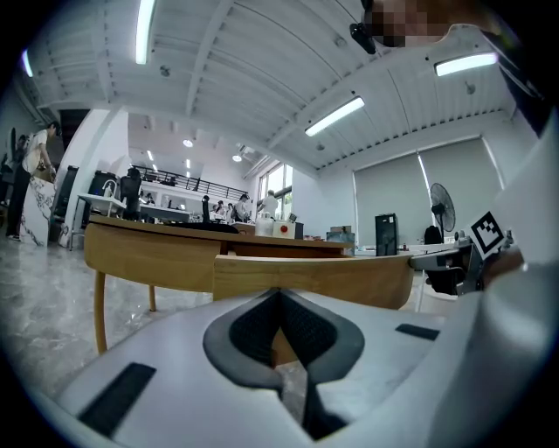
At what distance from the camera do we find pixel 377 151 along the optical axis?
8.863 ft

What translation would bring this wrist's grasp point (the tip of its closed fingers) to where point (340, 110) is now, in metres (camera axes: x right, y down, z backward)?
(0.998, -1.918, -1.570)

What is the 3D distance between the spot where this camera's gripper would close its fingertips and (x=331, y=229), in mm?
3751

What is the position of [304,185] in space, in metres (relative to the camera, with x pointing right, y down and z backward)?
(0.928, -1.389, -4.758)

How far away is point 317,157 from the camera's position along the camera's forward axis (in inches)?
140.39

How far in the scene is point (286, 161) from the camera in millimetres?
3466

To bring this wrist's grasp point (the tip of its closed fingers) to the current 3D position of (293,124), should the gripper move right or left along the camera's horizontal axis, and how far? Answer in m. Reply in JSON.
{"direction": "right", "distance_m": 0.266}

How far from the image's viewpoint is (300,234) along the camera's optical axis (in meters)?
3.991

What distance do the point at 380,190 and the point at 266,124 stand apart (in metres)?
3.150

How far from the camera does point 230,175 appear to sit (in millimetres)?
6453

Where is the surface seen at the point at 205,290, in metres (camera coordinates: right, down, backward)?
(-0.167, 0.151, -0.259)

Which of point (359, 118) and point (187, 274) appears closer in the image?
point (187, 274)

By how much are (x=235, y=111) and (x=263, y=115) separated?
583 mm

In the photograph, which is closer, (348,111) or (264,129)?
(348,111)

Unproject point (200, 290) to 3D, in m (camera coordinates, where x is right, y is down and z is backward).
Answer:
(-0.179, 0.154, -0.256)

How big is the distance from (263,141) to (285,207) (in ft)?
10.894

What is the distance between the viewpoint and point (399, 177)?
8.035 feet

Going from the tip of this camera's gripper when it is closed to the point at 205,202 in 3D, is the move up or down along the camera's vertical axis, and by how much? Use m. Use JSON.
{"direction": "up", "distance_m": 0.546}

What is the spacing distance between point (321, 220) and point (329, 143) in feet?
7.263

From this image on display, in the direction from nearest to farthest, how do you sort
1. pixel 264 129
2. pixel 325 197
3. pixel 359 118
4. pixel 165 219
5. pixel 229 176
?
1. pixel 165 219
2. pixel 359 118
3. pixel 264 129
4. pixel 325 197
5. pixel 229 176

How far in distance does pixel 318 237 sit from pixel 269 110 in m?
3.458

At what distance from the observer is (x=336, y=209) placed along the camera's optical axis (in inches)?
141.89

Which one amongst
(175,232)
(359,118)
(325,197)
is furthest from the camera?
(325,197)

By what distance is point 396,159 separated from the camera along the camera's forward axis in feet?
8.137

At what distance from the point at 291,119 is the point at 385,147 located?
244.9 centimetres

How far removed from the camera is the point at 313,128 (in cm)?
215.6

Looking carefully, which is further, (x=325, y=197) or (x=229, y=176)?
(x=229, y=176)
